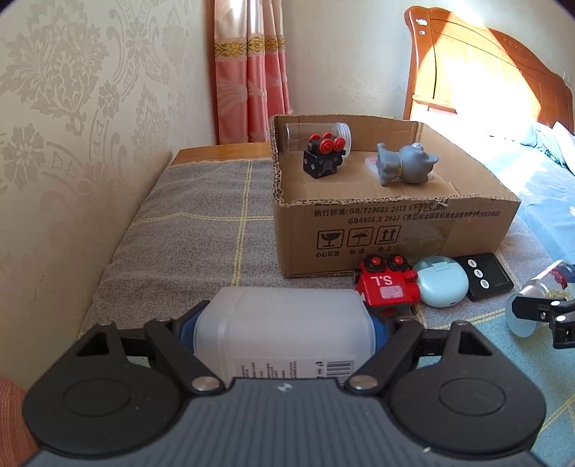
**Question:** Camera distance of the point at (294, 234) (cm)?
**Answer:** ~19.5 cm.

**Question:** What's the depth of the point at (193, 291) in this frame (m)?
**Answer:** ~0.217 m.

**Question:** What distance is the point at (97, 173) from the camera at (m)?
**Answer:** ~0.226 m.

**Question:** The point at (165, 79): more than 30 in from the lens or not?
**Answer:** No.

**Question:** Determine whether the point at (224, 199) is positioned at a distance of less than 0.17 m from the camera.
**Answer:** No.

